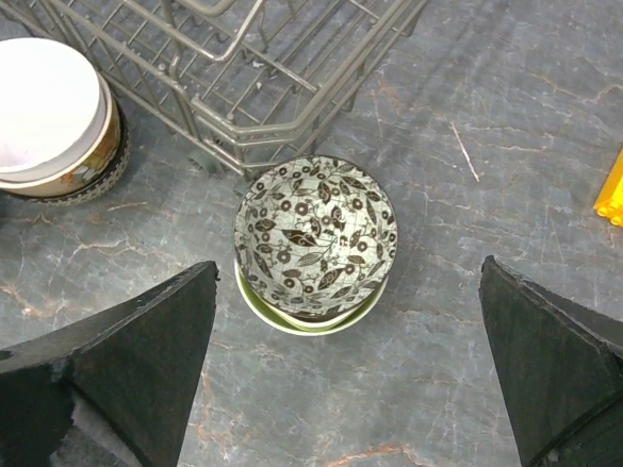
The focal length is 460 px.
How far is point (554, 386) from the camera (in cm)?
9.5
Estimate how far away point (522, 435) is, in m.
0.114
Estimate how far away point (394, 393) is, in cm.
39.4
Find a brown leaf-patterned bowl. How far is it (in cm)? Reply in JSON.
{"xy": [315, 233], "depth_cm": 37.3}
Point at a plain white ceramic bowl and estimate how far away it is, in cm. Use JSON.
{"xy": [17, 99], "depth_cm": 32.3}
